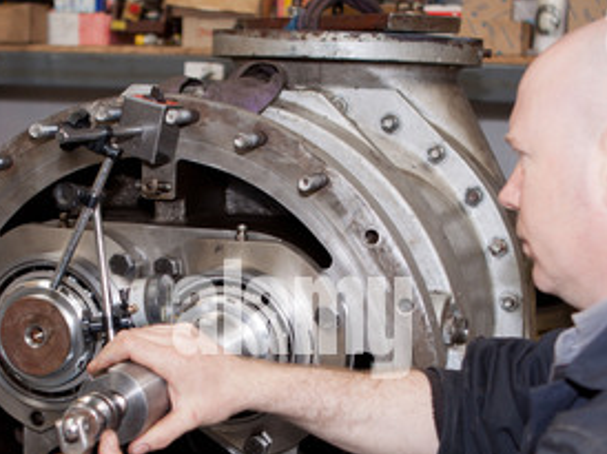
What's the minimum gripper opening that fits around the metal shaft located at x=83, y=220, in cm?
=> about 1.0 cm
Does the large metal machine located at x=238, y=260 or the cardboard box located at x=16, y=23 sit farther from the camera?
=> the cardboard box
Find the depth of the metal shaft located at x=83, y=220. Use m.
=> about 1.452 m
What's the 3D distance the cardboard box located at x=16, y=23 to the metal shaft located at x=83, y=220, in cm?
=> about 104.6 cm
